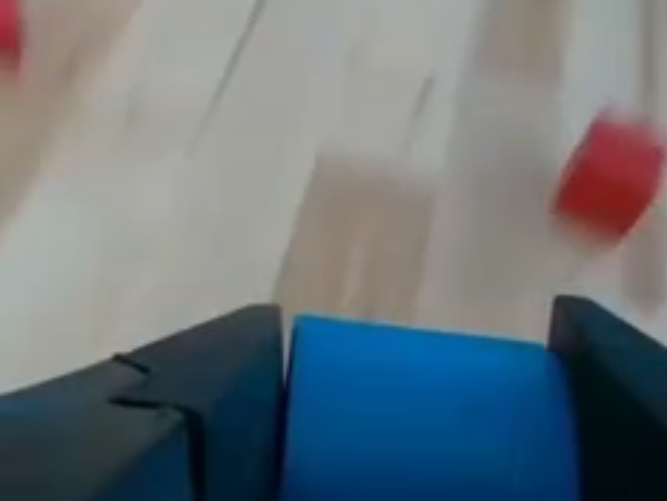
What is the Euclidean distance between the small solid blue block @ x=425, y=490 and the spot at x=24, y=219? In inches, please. 9.4 inches
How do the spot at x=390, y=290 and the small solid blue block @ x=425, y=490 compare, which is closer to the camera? the small solid blue block @ x=425, y=490
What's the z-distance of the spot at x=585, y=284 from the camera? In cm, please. 33.4 centimetres
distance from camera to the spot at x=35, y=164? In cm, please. 31.1 centimetres
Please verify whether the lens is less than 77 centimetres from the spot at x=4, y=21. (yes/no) yes
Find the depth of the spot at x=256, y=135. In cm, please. 34.1 centimetres
